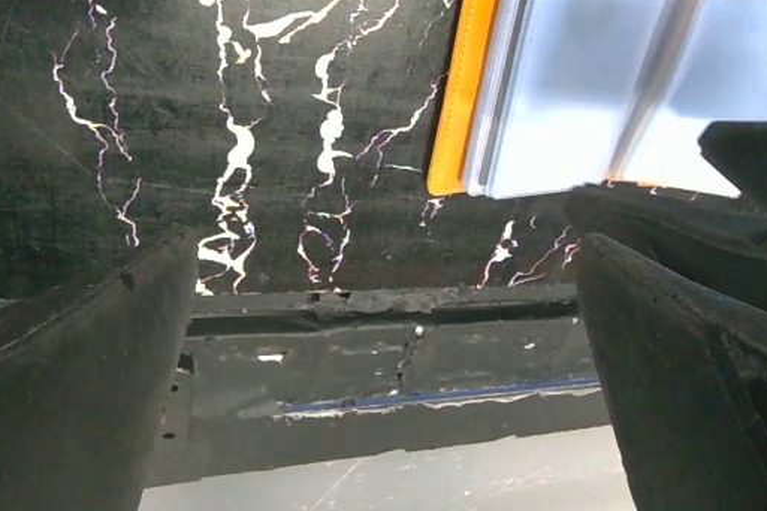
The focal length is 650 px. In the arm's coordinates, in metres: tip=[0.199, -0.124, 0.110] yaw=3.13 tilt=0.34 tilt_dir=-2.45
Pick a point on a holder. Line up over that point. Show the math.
Holder: at (474, 0)
Where the gripper would land: (313, 59)
Error right in the picture ≈ 0.056 m
Error up in the picture ≈ 0.018 m
Picture right, in the arm's axes = (cos(yaw), sin(yaw)) = (cos(3.13), sin(3.13)) = (-1.000, 0.012)
Picture up, in the arm's axes = (-sin(yaw), cos(yaw)) = (-0.012, -1.000)
Move = error right × picture right + error up × picture up = 0.056 × (-1.000, 0.012) + 0.018 × (-0.012, -1.000) = (-0.056, -0.017) m
Goal = tip + move = (0.199, -0.124) + (-0.056, -0.017) = (0.143, -0.141) m
Distance to move = √((-0.056)² + (-0.017)²) = 0.059 m
Lined up before the move (within 0.02 m)? 0.059 ≥ 0.02, so no
